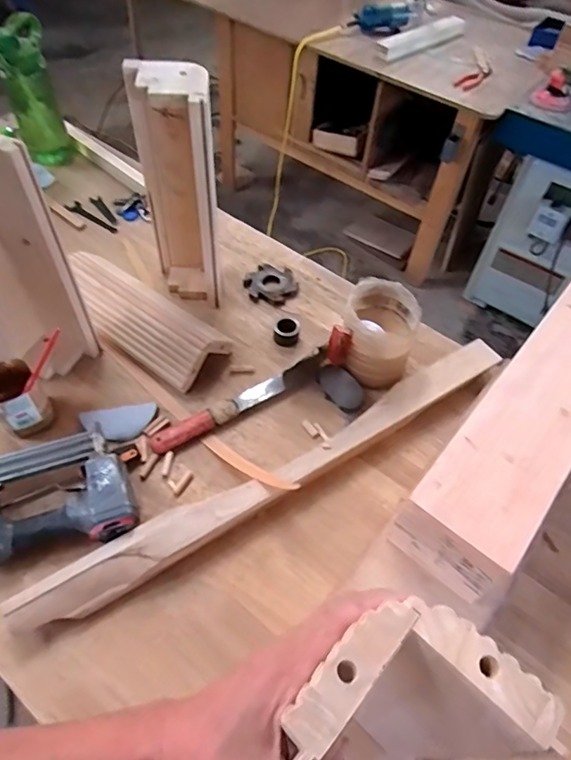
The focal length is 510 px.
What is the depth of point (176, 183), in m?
0.77
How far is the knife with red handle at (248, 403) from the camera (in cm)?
83.0
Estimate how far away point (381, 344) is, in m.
0.79
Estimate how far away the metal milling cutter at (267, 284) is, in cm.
99.7
